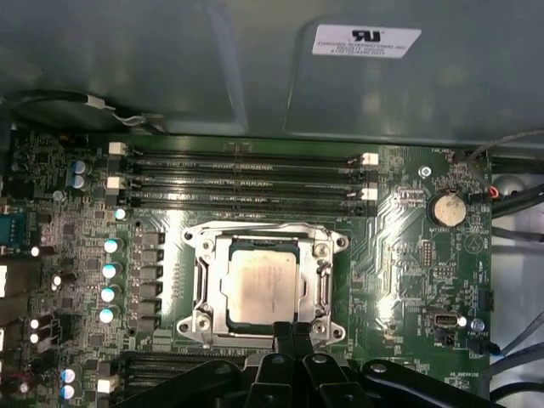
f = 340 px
the cpu at <262, 288> to the green board at <399, 281> straight line: 8.6 centimetres.
camera range to the surface at <427, 144>: 21.3 centimetres.
the cpu at <262, 288> depth: 19.9 centimetres.
the surface at <100, 293> range from camera: 20.5 centimetres.
the surface at <171, 66> → the surface at <24, 388> length: 19.8 centimetres.
farther from lens, the surface at <171, 66> or the surface at <262, 325>: The surface at <262, 325>.
range the surface at <262, 325> to the surface at <344, 325>: 5.1 centimetres.
camera depth of the green board at <399, 281>: 20.9 centimetres.
